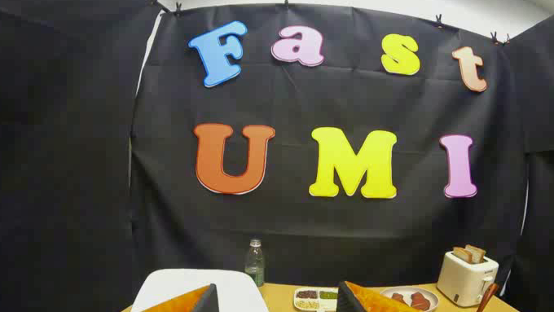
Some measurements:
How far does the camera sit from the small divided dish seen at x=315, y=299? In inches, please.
24.6 in
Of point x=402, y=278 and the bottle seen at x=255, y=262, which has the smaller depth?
the bottle seen at x=255, y=262
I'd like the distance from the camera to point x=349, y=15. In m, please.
0.981 m
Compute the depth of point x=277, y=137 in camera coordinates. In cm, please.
92.8 cm
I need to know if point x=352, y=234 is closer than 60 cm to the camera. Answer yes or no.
no
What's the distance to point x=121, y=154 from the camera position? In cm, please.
86.5 cm
